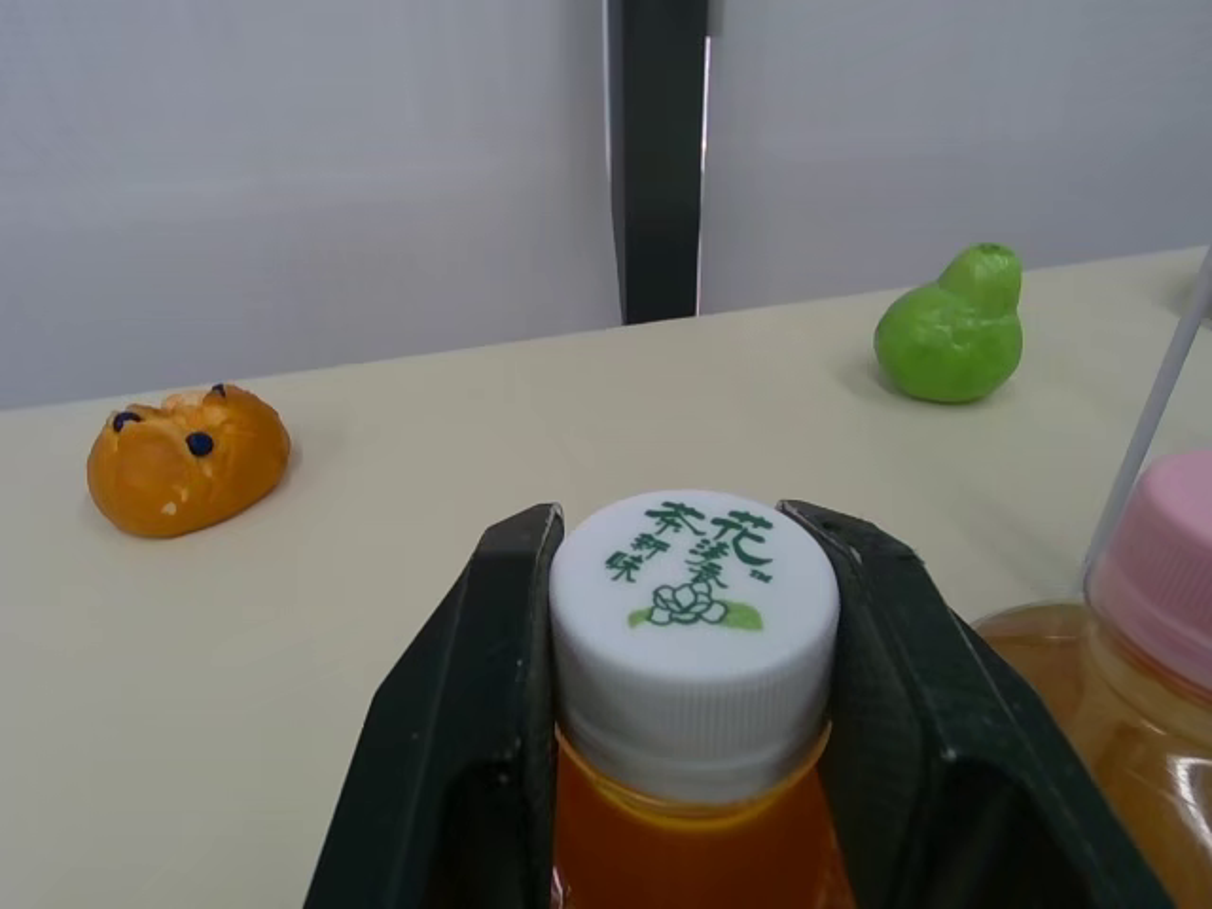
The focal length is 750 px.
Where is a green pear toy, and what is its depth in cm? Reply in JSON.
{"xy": [949, 339], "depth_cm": 39.0}
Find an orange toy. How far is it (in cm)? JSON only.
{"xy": [178, 464], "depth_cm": 32.4}
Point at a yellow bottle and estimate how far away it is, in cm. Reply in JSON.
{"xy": [692, 597], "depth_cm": 7.5}
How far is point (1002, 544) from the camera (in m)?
0.311
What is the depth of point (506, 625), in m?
0.068
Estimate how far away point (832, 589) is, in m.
0.075
